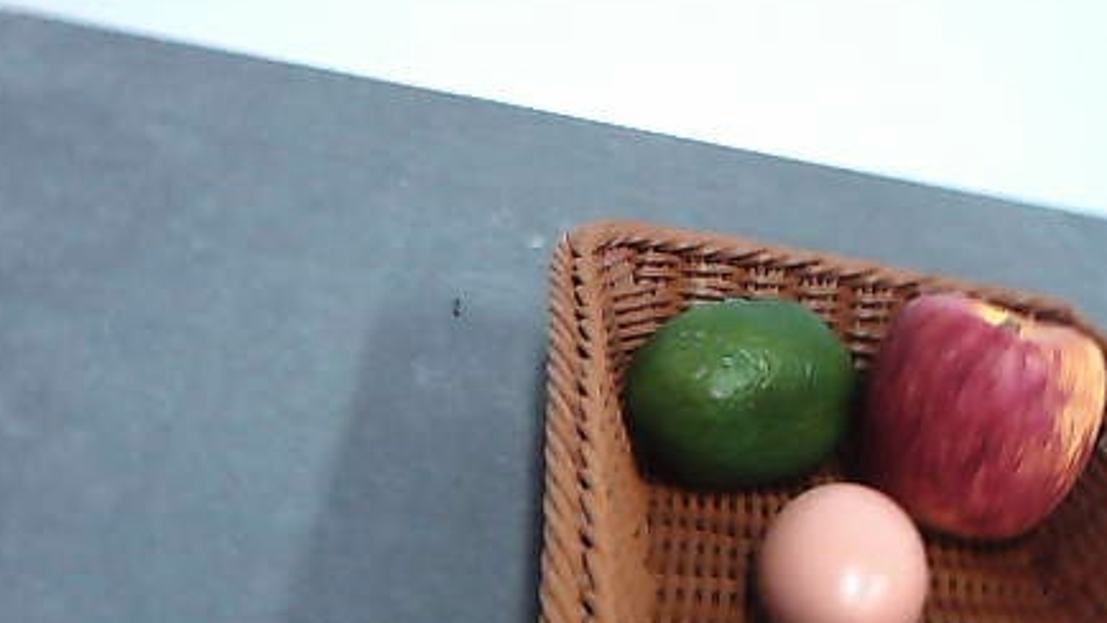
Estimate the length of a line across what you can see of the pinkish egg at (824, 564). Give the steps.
True size ≈ 4.4 cm
Edges: (755, 561), (929, 571)
Size in the image = √((929 − 755)² + (571 − 561)²) = 174 px
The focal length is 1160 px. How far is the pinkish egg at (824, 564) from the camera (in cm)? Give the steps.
Distance = focal length × true size / size in the image = 1160 × 4.4 / 174 = 29.3 cm
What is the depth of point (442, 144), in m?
0.622
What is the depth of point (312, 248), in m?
0.482
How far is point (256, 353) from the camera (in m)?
0.403
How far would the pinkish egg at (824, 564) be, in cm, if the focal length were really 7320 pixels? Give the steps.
Distance = focal length × true size / size in the image = 7320 × 4.4 / 174 = 185.1 cm
